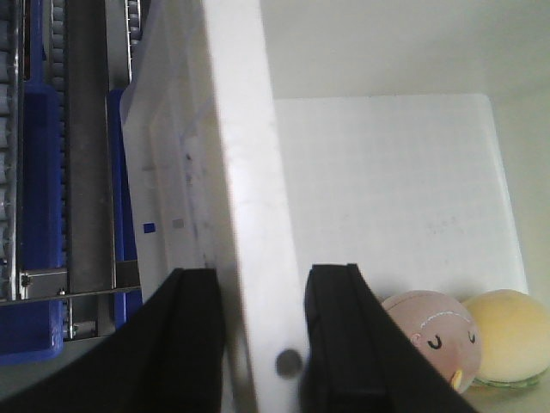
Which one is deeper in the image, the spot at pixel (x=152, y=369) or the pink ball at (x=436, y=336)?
The pink ball at (x=436, y=336).

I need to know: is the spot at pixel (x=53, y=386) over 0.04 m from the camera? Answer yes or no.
Yes.

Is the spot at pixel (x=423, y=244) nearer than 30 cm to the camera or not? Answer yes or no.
No.

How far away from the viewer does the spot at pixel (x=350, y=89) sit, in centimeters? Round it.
36 cm.

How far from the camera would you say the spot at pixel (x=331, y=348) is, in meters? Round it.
0.08 m.

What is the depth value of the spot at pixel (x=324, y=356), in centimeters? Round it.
8 cm.

